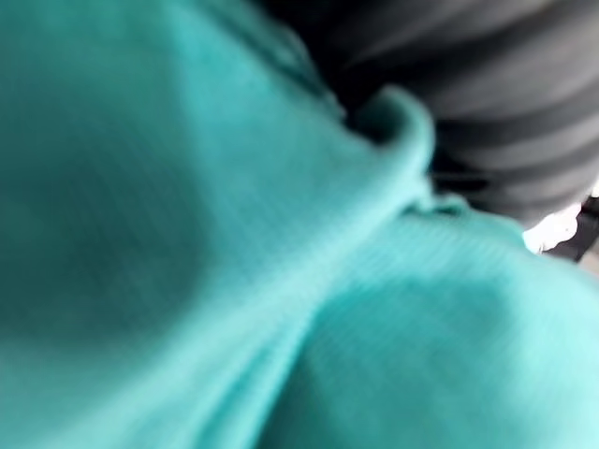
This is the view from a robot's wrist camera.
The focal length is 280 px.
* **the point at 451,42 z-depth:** 0.074m
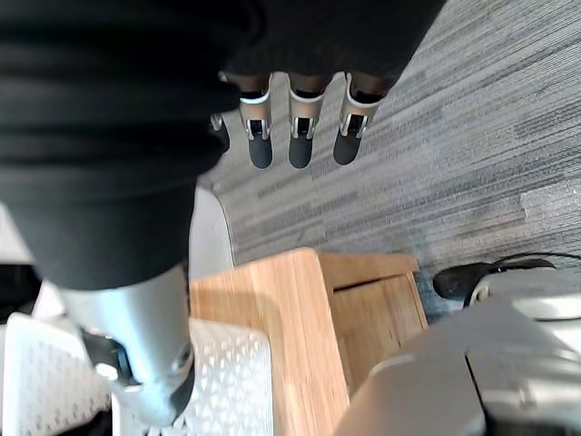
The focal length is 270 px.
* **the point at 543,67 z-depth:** 0.541m
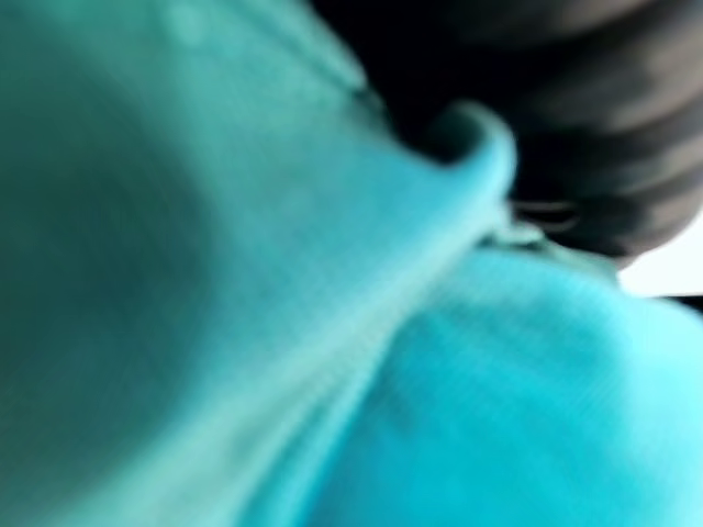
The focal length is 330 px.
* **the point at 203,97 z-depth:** 0.045m
